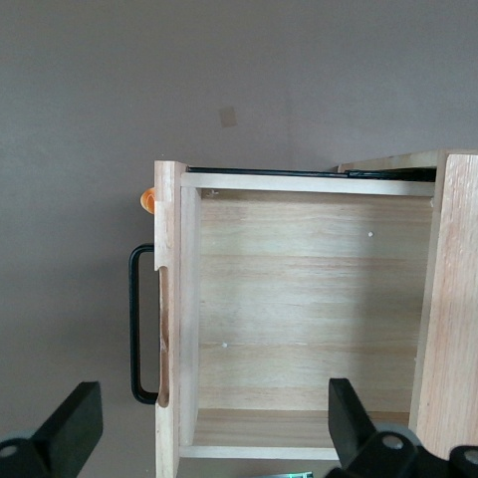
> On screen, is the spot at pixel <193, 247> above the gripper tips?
yes
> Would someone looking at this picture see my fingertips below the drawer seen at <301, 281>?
yes
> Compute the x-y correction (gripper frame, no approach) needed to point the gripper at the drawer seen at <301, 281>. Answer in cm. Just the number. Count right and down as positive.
8.1, 3.4
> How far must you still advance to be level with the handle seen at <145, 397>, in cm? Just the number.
21.1
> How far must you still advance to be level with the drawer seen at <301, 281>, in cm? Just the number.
26.9
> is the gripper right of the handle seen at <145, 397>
yes
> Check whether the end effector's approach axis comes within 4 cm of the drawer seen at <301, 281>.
no
